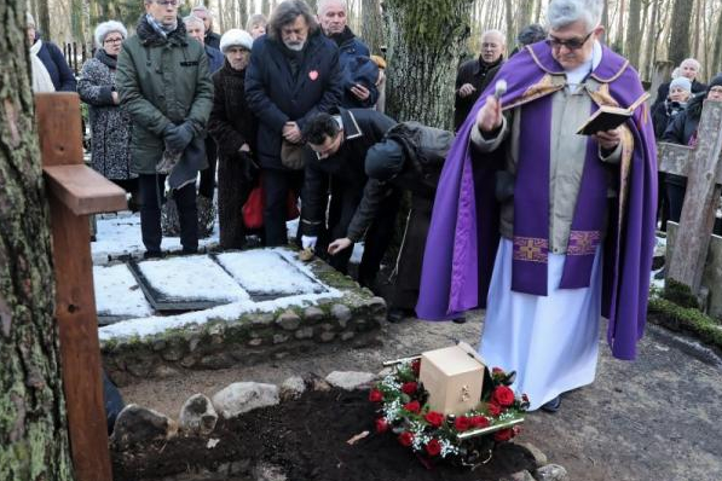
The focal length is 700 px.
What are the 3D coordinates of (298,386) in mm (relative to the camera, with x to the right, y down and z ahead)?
(-314, 730, 3479)

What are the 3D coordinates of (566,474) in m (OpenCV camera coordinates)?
(0.89, 1.01, 2.95)

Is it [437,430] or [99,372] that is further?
[437,430]

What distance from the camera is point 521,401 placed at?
3.16 meters

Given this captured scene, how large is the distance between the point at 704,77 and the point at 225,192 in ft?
89.0

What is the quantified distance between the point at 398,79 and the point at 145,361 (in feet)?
10.2

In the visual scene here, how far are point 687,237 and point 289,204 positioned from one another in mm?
3146

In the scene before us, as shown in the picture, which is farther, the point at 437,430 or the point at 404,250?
the point at 404,250

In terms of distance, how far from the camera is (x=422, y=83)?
5677mm

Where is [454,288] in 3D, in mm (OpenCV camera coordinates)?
(477, 244, 3538)

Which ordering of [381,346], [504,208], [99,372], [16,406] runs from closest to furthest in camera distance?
[16,406] < [99,372] < [504,208] < [381,346]

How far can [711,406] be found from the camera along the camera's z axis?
4044mm

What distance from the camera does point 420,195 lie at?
4.77 m

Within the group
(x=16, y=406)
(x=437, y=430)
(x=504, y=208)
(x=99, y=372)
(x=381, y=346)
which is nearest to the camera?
(x=16, y=406)

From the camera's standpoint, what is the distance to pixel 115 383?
392cm

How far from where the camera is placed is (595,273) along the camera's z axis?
3719 millimetres

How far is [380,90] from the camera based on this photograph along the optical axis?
5979 millimetres

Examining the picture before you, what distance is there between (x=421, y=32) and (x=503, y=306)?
2645mm

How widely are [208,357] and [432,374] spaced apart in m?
1.66

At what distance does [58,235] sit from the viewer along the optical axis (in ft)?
6.65

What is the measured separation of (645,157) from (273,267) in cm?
270

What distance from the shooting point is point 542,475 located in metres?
2.92
